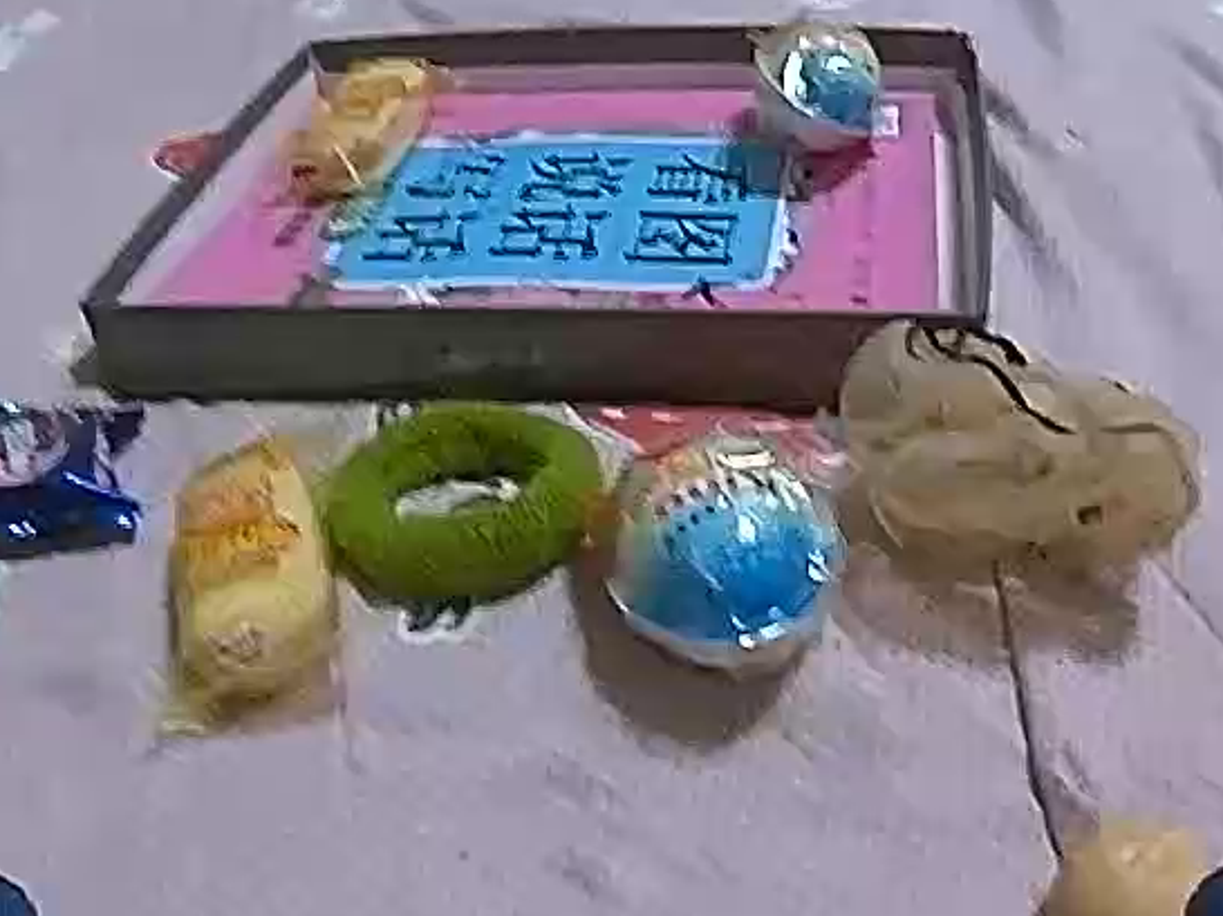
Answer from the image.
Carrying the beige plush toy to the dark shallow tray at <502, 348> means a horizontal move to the left in the frame.
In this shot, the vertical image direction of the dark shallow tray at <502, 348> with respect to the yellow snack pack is up.
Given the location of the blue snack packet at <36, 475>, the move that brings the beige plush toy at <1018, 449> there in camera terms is 26.2 centimeters left, 0.6 centimeters down and 7.9 centimeters forward.
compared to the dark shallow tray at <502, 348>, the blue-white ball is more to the right in this shot.
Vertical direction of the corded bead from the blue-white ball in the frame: down
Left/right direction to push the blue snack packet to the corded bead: right.
